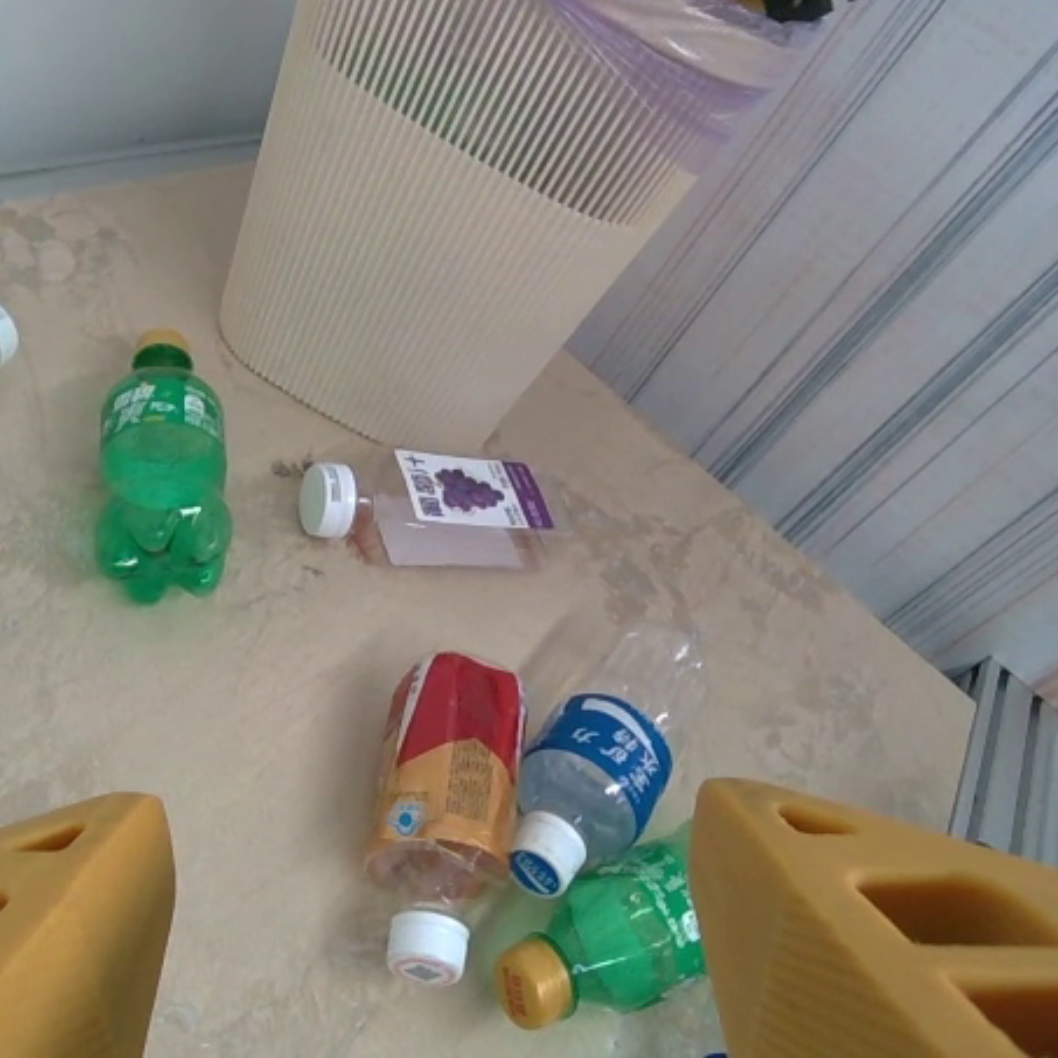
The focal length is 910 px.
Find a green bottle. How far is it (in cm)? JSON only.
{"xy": [162, 463], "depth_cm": 42.2}
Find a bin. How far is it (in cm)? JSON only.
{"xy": [475, 171], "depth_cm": 44.0}
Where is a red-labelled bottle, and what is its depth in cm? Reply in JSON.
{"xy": [454, 778], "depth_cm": 37.3}
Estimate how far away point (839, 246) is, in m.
0.679
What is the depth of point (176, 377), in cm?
45.5
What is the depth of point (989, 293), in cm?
63.5
